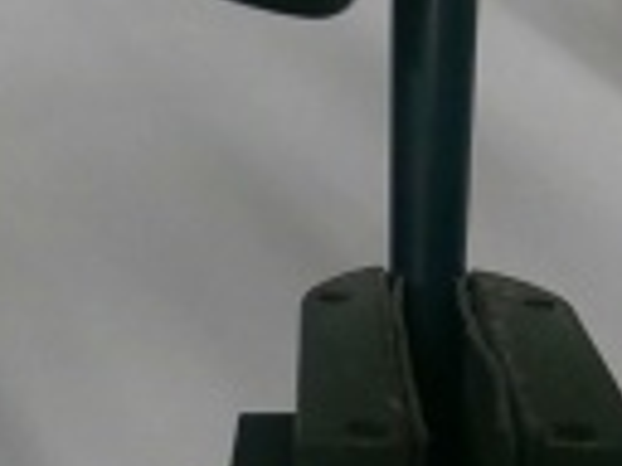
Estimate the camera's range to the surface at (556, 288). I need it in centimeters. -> Approximately 23 cm.
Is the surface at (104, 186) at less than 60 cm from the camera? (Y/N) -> Y
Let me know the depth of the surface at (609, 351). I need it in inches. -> Around 8 in.
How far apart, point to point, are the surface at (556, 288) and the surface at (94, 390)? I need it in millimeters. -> Approximately 100 mm.
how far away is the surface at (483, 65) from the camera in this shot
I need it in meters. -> 0.28 m or so.
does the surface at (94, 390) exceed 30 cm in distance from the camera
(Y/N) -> N
